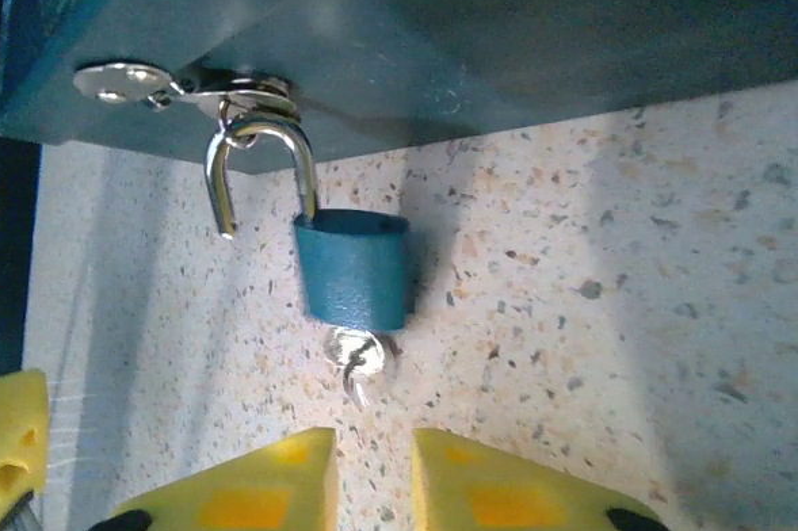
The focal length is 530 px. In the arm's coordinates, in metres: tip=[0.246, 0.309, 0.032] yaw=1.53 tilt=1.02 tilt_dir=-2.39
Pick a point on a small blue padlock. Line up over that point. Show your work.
Small blue padlock: at (352, 270)
Going straight down, the gripper lands at: (458, 442)
Error right in the picture ≈ -0.008 m
Error up in the picture ≈ 0.035 m
Picture right, in the arm's axes = (cos(yaw), sin(yaw)) = (cos(1.53), sin(1.53)) = (0.041, 0.999)
Picture up, in the arm's axes = (-sin(yaw), cos(yaw)) = (-0.999, 0.041)
Move = error right * picture right + error up * picture up = -0.008 * (0.041, 0.999) + 0.035 * (-0.999, 0.041) = (-0.035, -0.007) m
New position = tip + move = (0.246, 0.309) + (-0.035, -0.007) = (0.211, 0.302) m
Distance to move = sqrt((-0.035)^2 + (-0.007)^2) = 0.036 m
Lined up already (within 0.02 m)? 0.036 >= 0.02, so no
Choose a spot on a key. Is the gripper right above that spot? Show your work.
Key: at (362, 359)
Going straight down, the gripper lands at: (458, 442)
Error right in the picture ≈ -0.029 m
Error up in the picture ≈ 0.017 m
Picture right, in the arm's axes = (cos(yaw), sin(yaw)) = (cos(1.53), sin(1.53)) = (0.041, 0.999)
Picture up, in the arm's axes = (-sin(yaw), cos(yaw)) = (-0.999, 0.041)
Move = error right * picture right + error up * picture up = -0.029 * (0.041, 0.999) + 0.017 * (-0.999, 0.041) = (-0.018, -0.028) m
New position = tip + move = (0.246, 0.309) + (-0.018, -0.028) = (0.228, 0.281) m
Distance to move = sqrt((-0.018)^2 + (-0.028)^2) = 0.033 m
Lined up (within 0.02 m)? 0.033 >= 0.02, so no
